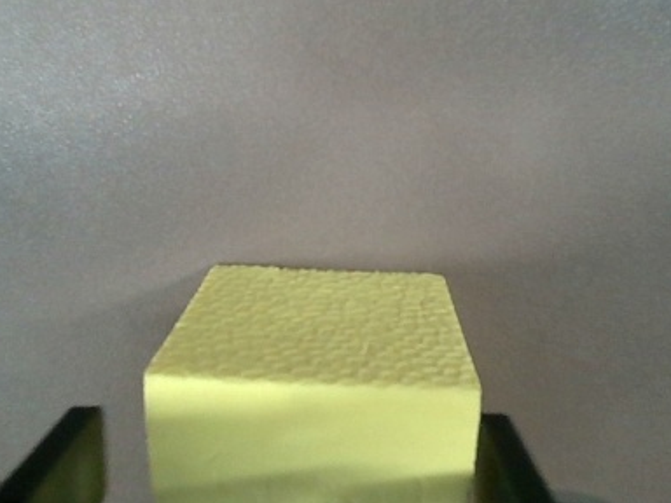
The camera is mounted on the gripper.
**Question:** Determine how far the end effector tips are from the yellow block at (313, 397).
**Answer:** 2.1 in

